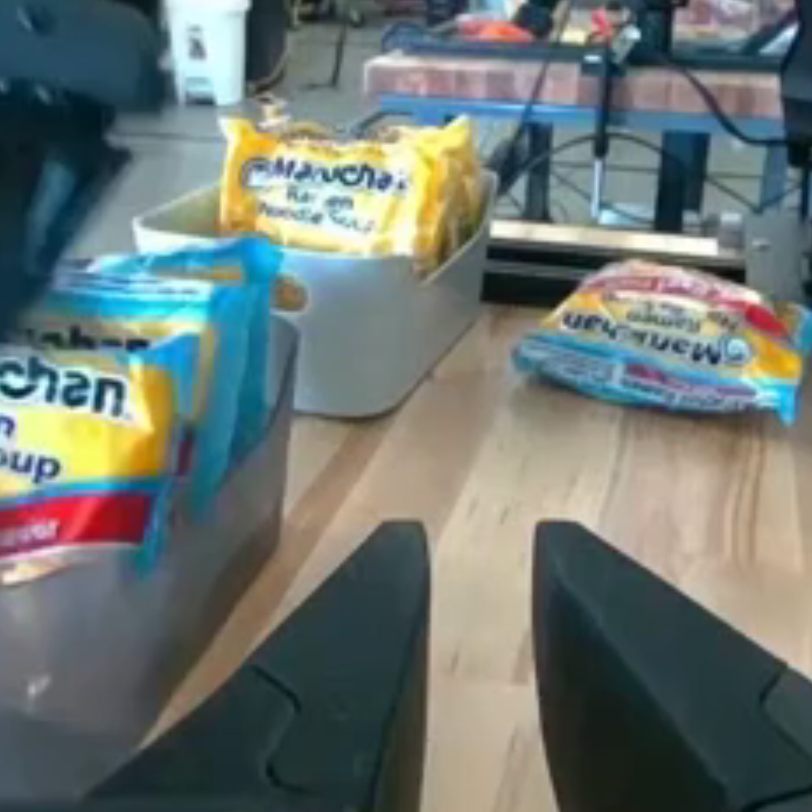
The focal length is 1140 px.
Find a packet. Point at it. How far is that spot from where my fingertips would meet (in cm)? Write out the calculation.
Where the fingertips would meet: at (494, 579), depth ≈ 11.0 cm
Packet: at (666, 337), depth ≈ 54.1 cm
Forward = object depth - fingertip depth = 54.1 - 11.0 = 43.1 cm
Right of the fingertips ≈ 12.2 cm
Down from the fingertips ≈ -4.0 cm
Distance = sqrt(forward^2 + right^2 + down^2) = sqrt(43.1^2 + 12.2^2 + (-4.0)^2) = 45.0 cm
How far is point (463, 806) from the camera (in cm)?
30.8
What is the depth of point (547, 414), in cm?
54.2
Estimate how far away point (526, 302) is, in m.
0.69
